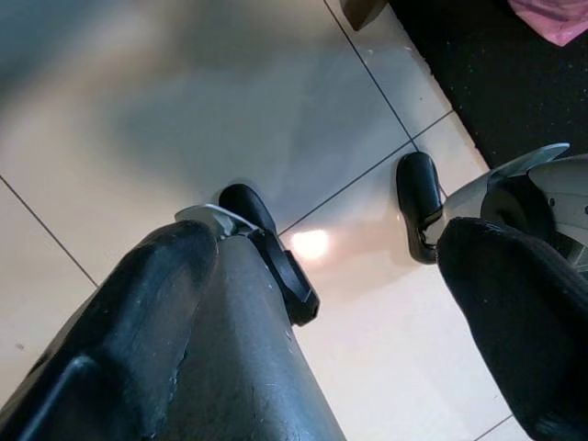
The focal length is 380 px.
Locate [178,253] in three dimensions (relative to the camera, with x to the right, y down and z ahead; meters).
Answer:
(-0.025, 0.007, 0.076)

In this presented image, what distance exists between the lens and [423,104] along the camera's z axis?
61.6cm

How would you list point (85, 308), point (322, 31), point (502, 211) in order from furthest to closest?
point (322, 31) → point (502, 211) → point (85, 308)

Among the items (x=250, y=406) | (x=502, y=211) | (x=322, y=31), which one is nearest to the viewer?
(x=250, y=406)

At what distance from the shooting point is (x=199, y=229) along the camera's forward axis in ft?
0.307

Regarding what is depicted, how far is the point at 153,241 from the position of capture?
0.256 ft

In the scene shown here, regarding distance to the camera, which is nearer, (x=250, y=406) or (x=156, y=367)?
(x=156, y=367)

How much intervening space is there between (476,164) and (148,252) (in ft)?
2.181

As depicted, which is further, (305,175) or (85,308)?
(305,175)

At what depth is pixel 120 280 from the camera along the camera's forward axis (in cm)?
6.5

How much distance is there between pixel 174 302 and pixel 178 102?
0.552 meters

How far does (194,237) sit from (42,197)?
62.6 centimetres

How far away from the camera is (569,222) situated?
259mm

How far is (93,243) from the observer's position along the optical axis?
0.593m

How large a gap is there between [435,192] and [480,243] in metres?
0.574

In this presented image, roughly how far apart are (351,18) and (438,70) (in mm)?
168

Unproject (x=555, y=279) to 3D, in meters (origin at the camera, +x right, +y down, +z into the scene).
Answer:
(0.046, 0.011, 0.066)

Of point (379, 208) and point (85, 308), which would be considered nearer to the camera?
point (85, 308)

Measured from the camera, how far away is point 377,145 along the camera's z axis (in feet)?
2.004

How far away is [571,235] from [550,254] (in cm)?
23.6

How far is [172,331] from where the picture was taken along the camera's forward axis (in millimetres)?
77

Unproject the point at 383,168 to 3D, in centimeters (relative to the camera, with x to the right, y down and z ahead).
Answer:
(14.5, -8.9, 64.0)

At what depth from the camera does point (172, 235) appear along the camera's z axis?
8.1 cm
